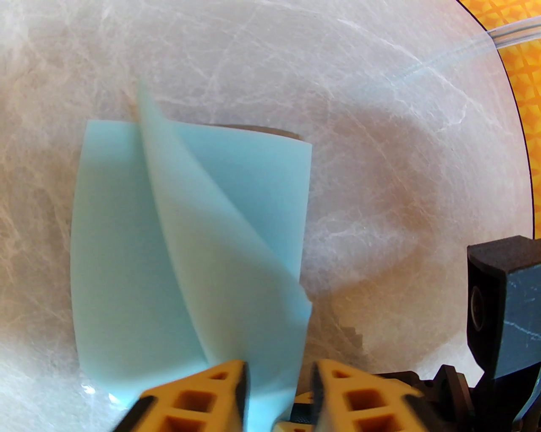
The camera sees the spot at pixel (45, 143) at a depth of 8.2 centimeters.
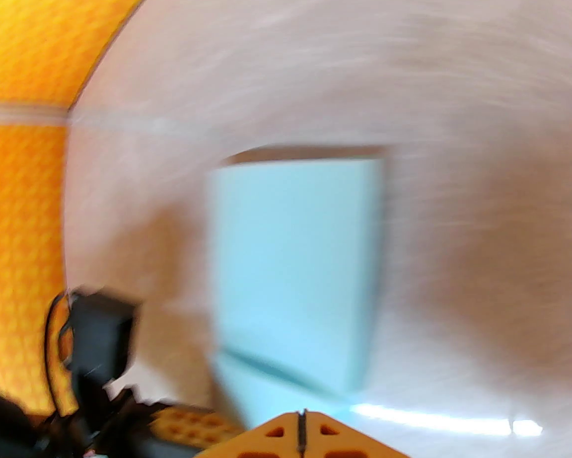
The camera sees the spot at pixel (507, 326) at a depth of 9.1 centimeters.
